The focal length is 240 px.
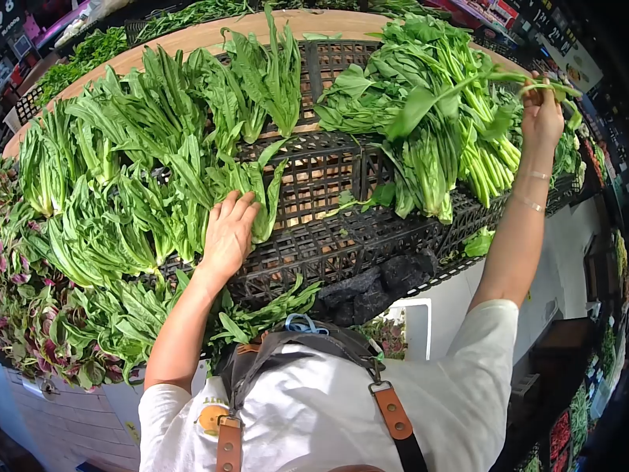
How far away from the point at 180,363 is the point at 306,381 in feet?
0.595

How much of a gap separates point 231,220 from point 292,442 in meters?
0.302

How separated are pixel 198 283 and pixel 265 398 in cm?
18.8

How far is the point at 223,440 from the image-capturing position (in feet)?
0.483

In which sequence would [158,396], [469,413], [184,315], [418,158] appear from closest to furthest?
[469,413] < [158,396] < [184,315] < [418,158]

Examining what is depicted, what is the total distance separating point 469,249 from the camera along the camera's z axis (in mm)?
585

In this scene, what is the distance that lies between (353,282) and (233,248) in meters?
0.259

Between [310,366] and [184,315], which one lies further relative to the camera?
[184,315]

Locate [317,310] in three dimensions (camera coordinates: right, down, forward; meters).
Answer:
(0.009, 0.168, 0.529)

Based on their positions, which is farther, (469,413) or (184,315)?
(184,315)

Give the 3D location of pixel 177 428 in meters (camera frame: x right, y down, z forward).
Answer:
(-0.136, 0.201, 0.158)

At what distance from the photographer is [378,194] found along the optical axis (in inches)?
20.80

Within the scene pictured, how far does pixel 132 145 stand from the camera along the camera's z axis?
31.0 centimetres

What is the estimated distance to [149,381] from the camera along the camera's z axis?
238 mm

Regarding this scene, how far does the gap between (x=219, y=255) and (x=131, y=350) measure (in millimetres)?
268

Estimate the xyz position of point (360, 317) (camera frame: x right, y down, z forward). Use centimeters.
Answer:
(9.5, 16.2, 46.0)

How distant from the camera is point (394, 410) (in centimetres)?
17.5

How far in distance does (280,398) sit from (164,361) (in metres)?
0.181

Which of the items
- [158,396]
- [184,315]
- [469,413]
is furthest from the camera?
[184,315]

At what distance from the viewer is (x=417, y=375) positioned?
8.68 inches

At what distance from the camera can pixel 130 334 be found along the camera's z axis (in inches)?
11.68

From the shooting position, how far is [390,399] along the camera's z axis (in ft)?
0.616

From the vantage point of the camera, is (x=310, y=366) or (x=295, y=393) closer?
(x=295, y=393)
